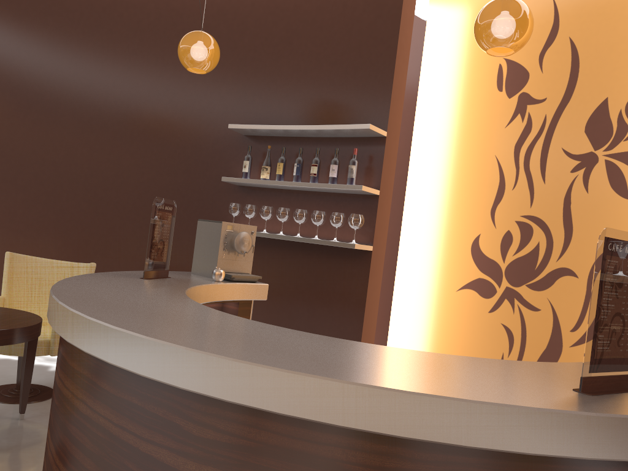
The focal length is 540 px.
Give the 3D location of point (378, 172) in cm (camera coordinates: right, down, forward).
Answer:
(49, -47, 411)

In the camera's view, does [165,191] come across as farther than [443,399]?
Yes

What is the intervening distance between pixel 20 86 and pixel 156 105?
1.41m

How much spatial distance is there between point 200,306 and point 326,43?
3132 millimetres

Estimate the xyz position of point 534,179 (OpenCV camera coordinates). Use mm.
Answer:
(1636, -412, 4036)

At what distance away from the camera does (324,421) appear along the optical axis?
3.84ft

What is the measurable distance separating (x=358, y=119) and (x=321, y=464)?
337cm

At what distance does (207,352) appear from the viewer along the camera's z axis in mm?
1272

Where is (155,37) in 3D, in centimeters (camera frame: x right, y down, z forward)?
(-149, -186, 510)

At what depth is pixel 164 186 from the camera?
5016 millimetres

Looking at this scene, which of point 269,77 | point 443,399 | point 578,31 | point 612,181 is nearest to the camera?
point 443,399

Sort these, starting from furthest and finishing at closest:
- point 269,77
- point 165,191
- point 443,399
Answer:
point 165,191 > point 269,77 > point 443,399

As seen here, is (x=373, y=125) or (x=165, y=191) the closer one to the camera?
(x=373, y=125)

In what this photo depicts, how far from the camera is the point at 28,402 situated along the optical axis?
3859mm

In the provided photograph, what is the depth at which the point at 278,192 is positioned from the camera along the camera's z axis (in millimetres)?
4589

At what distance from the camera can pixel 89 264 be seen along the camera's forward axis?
4191 millimetres

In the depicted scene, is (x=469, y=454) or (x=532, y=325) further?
(x=532, y=325)

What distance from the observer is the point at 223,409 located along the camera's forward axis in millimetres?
1299

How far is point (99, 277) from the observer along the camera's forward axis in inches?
99.4

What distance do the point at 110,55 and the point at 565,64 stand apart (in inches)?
157

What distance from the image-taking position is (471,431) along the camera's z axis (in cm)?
113

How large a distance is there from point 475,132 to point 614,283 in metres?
3.24

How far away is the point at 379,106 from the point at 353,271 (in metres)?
1.28
